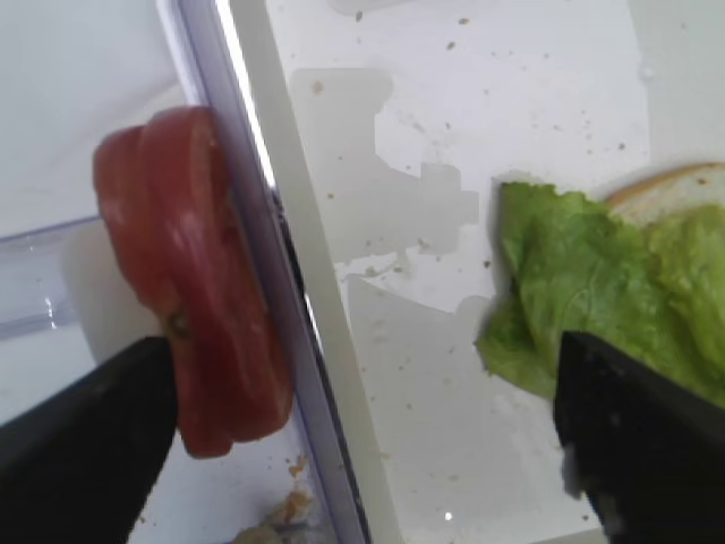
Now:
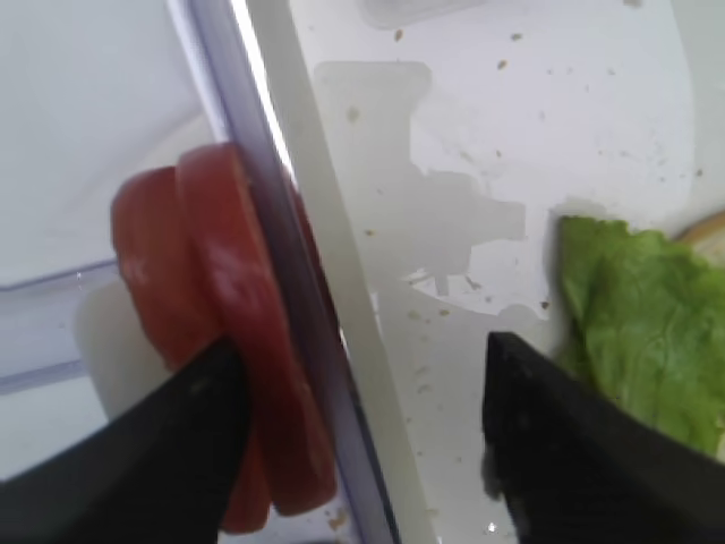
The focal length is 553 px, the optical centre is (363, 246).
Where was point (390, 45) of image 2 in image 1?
[352, 28]
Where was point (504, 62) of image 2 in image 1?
[453, 44]
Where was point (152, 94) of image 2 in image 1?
[130, 63]
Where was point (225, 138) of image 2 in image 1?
[197, 103]
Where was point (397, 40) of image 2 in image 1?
[357, 20]
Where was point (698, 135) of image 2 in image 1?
[621, 111]
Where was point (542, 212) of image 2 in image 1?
[485, 180]
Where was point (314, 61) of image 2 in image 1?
[280, 36]
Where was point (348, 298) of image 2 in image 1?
[310, 256]
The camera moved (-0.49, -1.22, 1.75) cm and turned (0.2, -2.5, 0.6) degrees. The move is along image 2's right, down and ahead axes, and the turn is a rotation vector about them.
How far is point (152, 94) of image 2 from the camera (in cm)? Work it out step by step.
Match in image 1: (130, 63)
Lens distortion: small
Corrected for the turn = (130, 63) rotated by (-0.2, 2.5, -0.6) degrees = (156, 71)
Shift in y = 71 - 94 = -23 px
Pixels from centre = 71 - 246 = -175 px
Depth = (focal length * move down - pixels from centre * move ahead) / shift = (553 * (-1.22) - (-175) * 1.75) / (-23) = (-674.66 - (-306.25)) / (-23) = -368.41 / (-23) = 16.0 cm
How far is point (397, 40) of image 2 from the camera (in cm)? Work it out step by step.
Match in image 1: (357, 20)
Lens distortion: small
Corrected for the turn = (357, 20) rotated by (-0.2, 2.5, -0.6) degrees = (379, 22)
Shift in x = 379 - 397 = -18 px
Pixels from centre = 379 - 363 = 16 px
Depth = (focal length * move right - pixels from centre * move ahead) / shift = (553 * (-0.49) - 16 * 1.75) / (-18) = (-270.97 - 28) / (-18) = -298.97 / (-18) = 16.6 cm
